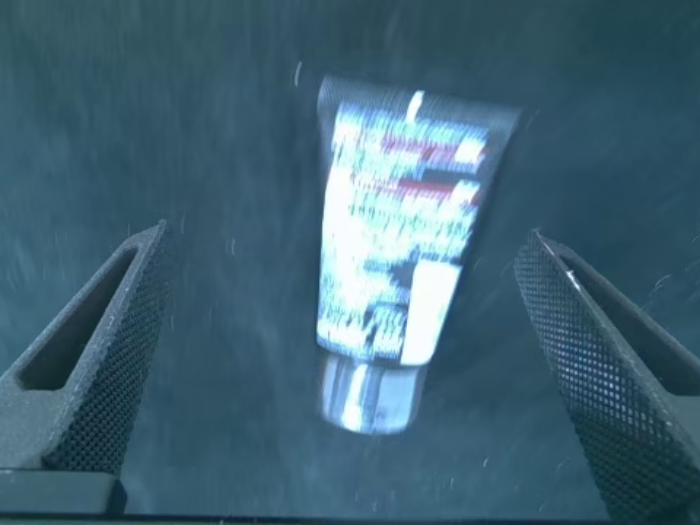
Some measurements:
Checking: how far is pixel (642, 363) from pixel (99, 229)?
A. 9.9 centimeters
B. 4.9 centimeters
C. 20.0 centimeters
C. 20.0 centimeters
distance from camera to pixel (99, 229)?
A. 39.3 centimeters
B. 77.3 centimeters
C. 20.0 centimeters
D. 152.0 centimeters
C. 20.0 centimeters
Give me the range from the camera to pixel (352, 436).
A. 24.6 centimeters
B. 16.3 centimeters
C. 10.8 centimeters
A. 24.6 centimeters
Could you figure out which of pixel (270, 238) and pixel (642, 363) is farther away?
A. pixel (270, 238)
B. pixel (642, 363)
A. pixel (270, 238)
